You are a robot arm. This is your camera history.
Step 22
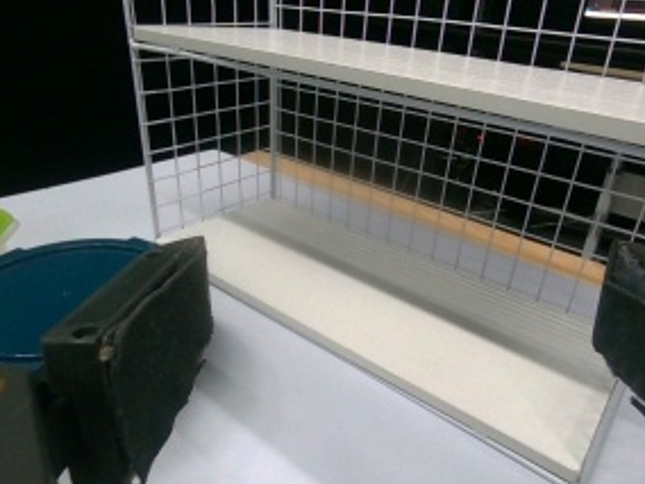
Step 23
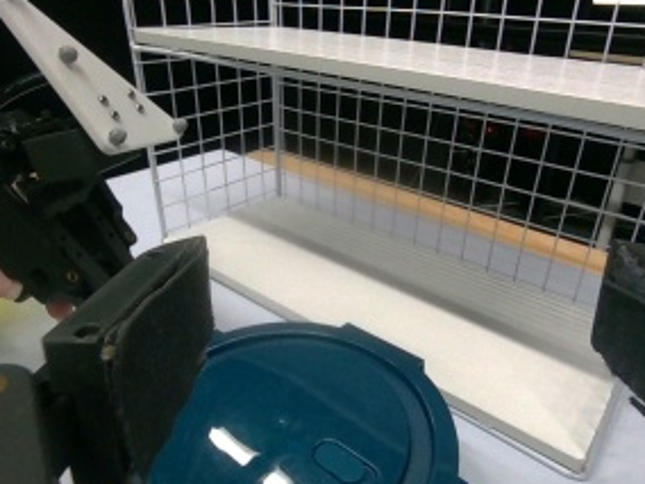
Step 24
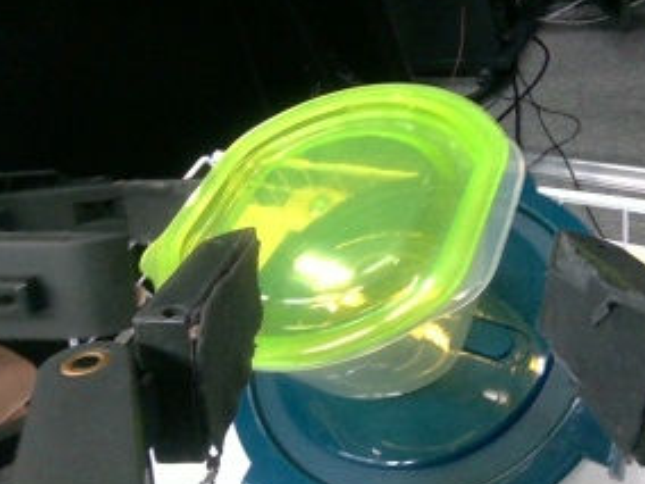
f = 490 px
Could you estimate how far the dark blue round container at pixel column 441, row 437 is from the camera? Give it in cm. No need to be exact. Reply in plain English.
The dark blue round container at pixel column 441, row 437 lies at roughly 15 cm from the camera.
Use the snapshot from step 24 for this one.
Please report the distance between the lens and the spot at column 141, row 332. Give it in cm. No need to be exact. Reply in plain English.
Along the camera's viewing axis, the spot at column 141, row 332 is 7 cm out.
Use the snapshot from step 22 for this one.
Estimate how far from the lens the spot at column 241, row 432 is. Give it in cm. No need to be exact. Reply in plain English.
The spot at column 241, row 432 sits 29 cm from the camera.
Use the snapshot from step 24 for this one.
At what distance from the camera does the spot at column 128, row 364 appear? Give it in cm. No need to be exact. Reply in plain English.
The range from the camera to the spot at column 128, row 364 is 7 cm.
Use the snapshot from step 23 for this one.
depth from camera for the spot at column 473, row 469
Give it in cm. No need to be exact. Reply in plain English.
The camera sees the spot at column 473, row 469 at a depth of 27 cm.
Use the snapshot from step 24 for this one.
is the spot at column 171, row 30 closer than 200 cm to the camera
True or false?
True.
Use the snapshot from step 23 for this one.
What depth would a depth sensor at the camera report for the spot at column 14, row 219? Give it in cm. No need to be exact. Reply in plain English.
From the lens, the spot at column 14, row 219 is about 21 cm away.
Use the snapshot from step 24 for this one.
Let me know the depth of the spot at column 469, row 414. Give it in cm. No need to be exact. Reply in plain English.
The camera's distance to the spot at column 469, row 414 comes out to 15 cm.
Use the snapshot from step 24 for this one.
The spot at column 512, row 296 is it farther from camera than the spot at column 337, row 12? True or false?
False.
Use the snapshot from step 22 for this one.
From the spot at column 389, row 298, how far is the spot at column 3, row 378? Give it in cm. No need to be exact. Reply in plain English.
Measured in 3D, the distance from the spot at column 389, row 298 to the spot at column 3, row 378 is 35 cm.
